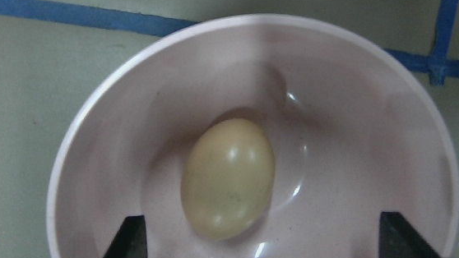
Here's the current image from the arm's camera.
Q: If the robot was trying to centre the pink bowl at pixel 358,135, did its aim overshoot to the right?
A: No.
Q: Suppose a sheet of paper hides the photo's left half. Would most of the pink bowl at pixel 358,135 be hidden?
A: No.
